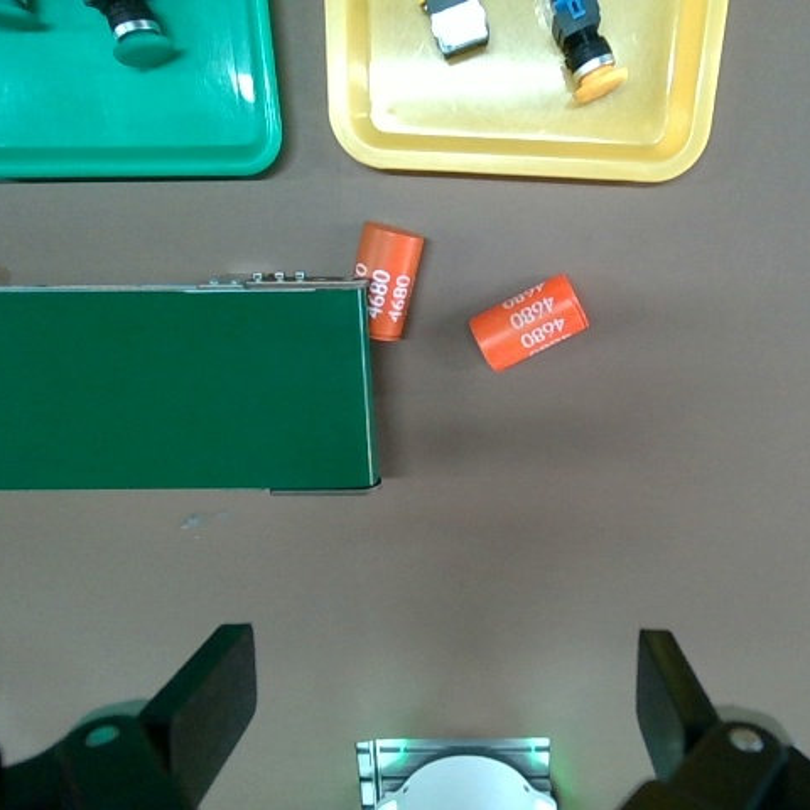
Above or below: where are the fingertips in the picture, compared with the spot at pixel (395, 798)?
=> above
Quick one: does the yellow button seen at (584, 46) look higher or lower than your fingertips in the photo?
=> higher
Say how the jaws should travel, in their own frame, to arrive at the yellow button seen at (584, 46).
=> right: 2.9 inches, up: 10.5 inches and forward: 11.7 inches
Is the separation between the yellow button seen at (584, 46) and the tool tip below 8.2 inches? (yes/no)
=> no
